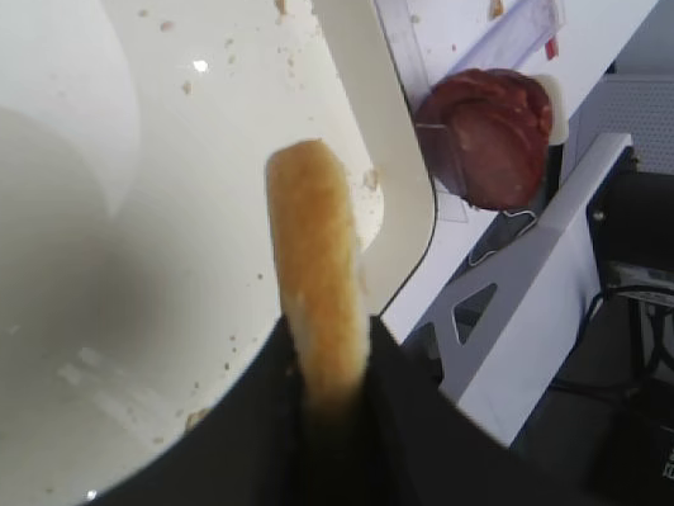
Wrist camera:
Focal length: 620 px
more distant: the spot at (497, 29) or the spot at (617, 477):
spot at (617, 477)
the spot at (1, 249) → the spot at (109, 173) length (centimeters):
3.8
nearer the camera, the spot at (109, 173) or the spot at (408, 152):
spot at (109, 173)
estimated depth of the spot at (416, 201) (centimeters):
29.0
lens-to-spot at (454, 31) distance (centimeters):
31.8
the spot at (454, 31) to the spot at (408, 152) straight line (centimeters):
8.8
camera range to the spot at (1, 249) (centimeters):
17.3
